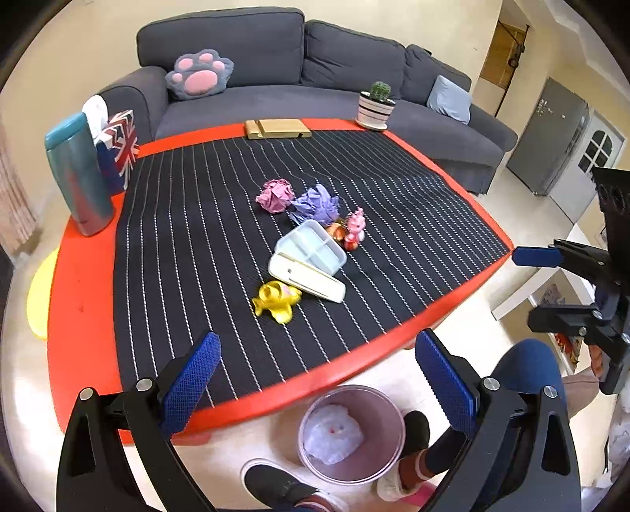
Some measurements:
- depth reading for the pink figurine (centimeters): 25.5
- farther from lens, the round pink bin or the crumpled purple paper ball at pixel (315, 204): round pink bin
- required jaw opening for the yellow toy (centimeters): 3.1
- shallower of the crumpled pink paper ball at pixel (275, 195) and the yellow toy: yellow toy
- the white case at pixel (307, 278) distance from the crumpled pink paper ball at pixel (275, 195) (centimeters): 11.0
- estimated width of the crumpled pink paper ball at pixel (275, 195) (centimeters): 3.8
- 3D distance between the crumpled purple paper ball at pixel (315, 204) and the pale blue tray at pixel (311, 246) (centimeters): 5.4
